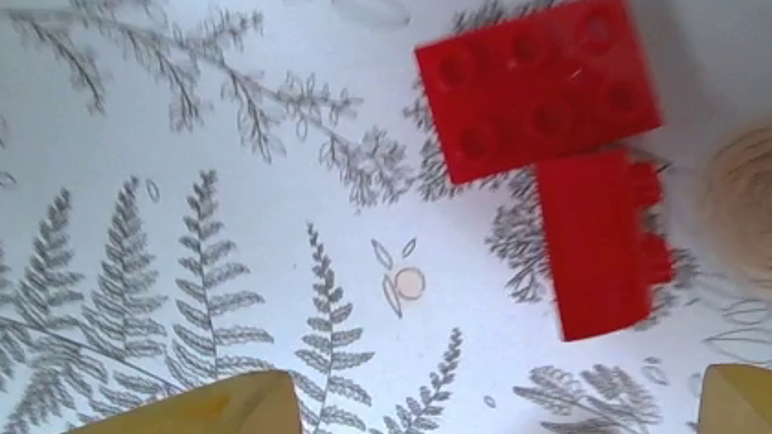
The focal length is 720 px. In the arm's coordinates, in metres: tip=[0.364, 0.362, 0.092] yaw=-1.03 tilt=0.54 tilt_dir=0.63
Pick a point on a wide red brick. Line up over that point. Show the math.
Wide red brick: at (537, 81)
Where the gripper would land: (514, 310)
Gap right in the image ≈ 0.006 m
Gap up in the image ≈ 0.052 m
Image right, in the arm's axes = (cos(yaw), sin(yaw)) = (cos(-1.03), sin(-1.03)) = (0.515, -0.857)
Image up, in the arm's axes = (-sin(yaw), cos(yaw)) = (0.857, 0.515)
Move = gap right * image right + gap up * image up = 0.006 * (0.515, -0.857) + 0.052 * (0.857, 0.515) = (0.048, 0.022) m
New position = tip + move = (0.364, 0.362) + (0.048, 0.022) = (0.412, 0.384) m
Length of the move = sqrt(0.048^2 + 0.022^2) = 0.053 m
Already lined up (within 0.02 m)? 0.053 >= 0.02, so no
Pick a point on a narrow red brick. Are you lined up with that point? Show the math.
Narrow red brick: at (607, 241)
Where the gripper would land: (514, 310)
Gap right in the image ≈ 0.020 m
Gap up in the image ≈ 0.017 m
Image right, in the arm's axes = (cos(yaw), sin(yaw)) = (cos(-1.03), sin(-1.03)) = (0.515, -0.857)
Image up, in the arm's axes = (-sin(yaw), cos(yaw)) = (0.857, 0.515)
Move = gap right * image right + gap up * image up = 0.020 * (0.515, -0.857) + 0.017 * (0.857, 0.515) = (0.025, -0.008) m
New position = tip + move = (0.364, 0.362) + (0.025, -0.008) = (0.389, 0.354) m
Length of the move = sqrt(0.025^2 + (-0.008)^2) = 0.026 m
Lined up (within 0.02 m)? 0.026 >= 0.02, so no
